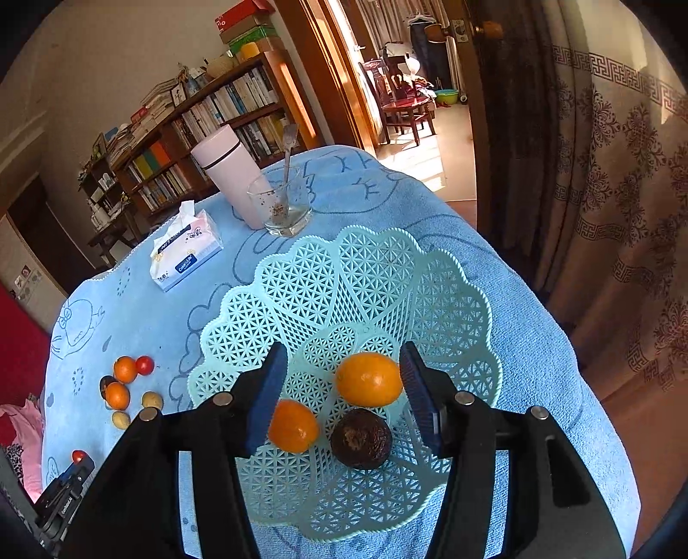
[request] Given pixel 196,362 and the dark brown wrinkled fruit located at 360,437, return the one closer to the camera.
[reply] The dark brown wrinkled fruit located at 360,437.
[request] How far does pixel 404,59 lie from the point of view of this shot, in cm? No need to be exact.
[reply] 199 cm.
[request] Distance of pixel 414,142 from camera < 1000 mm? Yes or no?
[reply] No.
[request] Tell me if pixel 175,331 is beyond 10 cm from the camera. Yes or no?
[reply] Yes.
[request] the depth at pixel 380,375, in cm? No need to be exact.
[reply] 15 cm.
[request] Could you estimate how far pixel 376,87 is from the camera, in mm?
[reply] 2127 mm.
